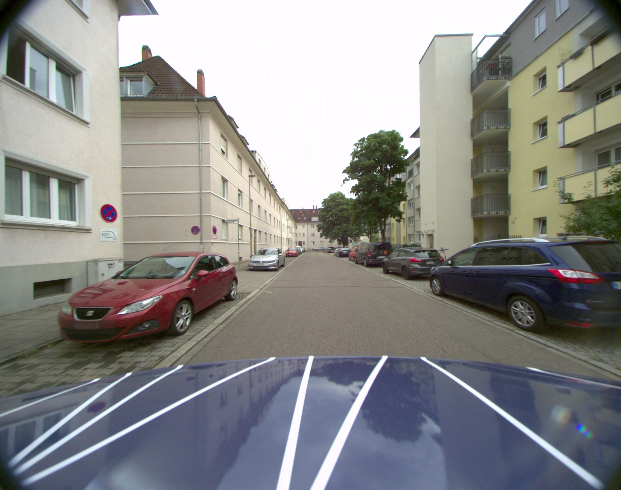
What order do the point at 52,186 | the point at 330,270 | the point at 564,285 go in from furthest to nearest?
the point at 330,270
the point at 52,186
the point at 564,285

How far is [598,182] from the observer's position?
9.17 m

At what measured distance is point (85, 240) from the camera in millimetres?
6292

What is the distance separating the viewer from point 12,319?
4.69m

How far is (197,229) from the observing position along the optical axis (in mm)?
13240

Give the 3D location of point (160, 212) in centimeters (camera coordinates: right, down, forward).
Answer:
(-919, -213, 1322)

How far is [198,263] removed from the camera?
487 centimetres

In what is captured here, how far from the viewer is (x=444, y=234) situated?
15341 millimetres

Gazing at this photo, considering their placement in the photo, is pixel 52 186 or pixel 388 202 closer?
pixel 52 186

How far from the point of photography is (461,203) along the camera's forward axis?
50.3 ft

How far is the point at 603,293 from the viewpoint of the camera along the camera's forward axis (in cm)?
322

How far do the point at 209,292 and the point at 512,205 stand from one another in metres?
18.1

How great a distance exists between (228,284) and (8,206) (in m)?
5.20

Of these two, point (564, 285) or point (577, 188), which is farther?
point (577, 188)

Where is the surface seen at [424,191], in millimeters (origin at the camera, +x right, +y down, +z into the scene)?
(8866, -4404, 17199)

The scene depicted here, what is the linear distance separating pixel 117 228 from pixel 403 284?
11055 millimetres

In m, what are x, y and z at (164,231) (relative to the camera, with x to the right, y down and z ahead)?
(-8.94, -0.97, 13.26)

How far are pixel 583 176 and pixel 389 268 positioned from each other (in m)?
9.95

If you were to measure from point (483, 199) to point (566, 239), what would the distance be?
21.4 feet

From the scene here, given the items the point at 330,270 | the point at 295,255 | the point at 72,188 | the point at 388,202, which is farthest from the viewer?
the point at 295,255

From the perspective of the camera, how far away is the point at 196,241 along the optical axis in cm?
1326

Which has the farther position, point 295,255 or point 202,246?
point 295,255

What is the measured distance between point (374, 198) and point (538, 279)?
24.1 meters
